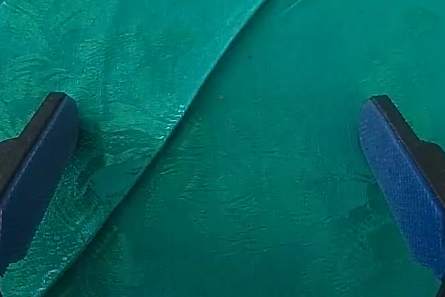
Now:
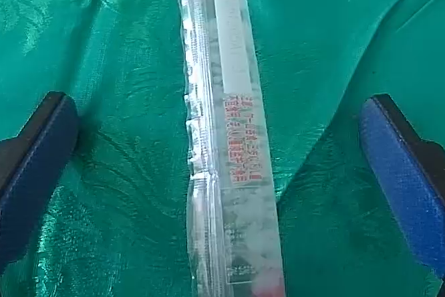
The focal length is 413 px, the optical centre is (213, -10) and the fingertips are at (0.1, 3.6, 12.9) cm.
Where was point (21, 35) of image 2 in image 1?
out of view
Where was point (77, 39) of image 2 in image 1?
out of view
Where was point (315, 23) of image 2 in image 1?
[190, 8]
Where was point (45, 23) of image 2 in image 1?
out of view
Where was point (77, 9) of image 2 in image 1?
out of view
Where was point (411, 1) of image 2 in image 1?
out of view
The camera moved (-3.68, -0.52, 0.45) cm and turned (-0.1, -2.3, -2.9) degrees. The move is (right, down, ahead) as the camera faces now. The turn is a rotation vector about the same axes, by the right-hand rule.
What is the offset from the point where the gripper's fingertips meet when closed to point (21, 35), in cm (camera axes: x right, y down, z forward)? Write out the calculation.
Match in image 1: out of view, so can't triangulate
Depth ≈ 13.5 cm
Right of the camera ≈ -6.8 cm
Down from the camera ≈ 1.6 cm
From the fingertips = (right, down, depth) − fingertips = (-6.8, 1.6, 13.5) − (0.1, 3.6, 12.9) = (-6.9, -2.0, 0.6) cm
Would the fingertips close on that exact spot? no
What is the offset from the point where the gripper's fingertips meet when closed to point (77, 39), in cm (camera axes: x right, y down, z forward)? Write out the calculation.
Match in image 1: out of view, so can't triangulate
Depth ≈ 13.4 cm
Right of the camera ≈ -4.6 cm
Down from the camera ≈ 1.7 cm
From the fingertips = (right, down, depth) − fingertips = (-4.6, 1.7, 13.4) − (0.1, 3.6, 12.9) = (-4.7, -1.9, 0.5) cm
Would the fingertips close on that exact spot? maybe
